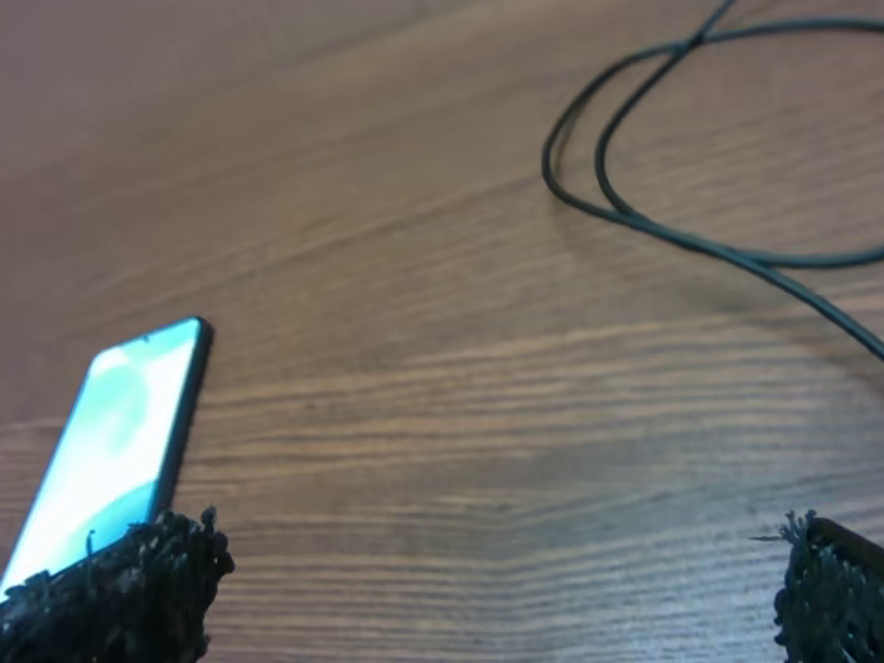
Q: What is the Euclidean distance from the gripper fingertips to the phone near (109, 481)? (in cm)
A: 25.6 centimeters away.
